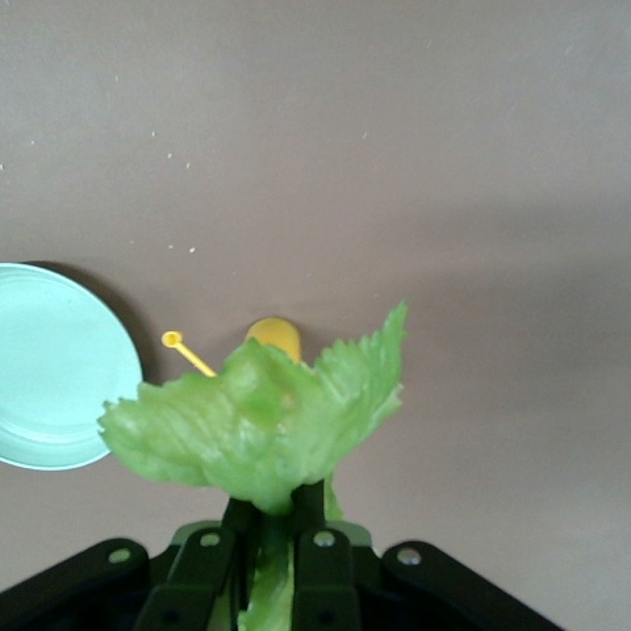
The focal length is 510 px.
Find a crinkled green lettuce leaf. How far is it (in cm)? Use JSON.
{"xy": [258, 430], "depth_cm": 14.5}
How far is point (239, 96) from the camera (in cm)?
38.9
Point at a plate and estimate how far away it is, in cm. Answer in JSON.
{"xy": [21, 354], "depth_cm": 45.9}
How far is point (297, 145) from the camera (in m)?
0.400
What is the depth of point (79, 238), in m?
0.428
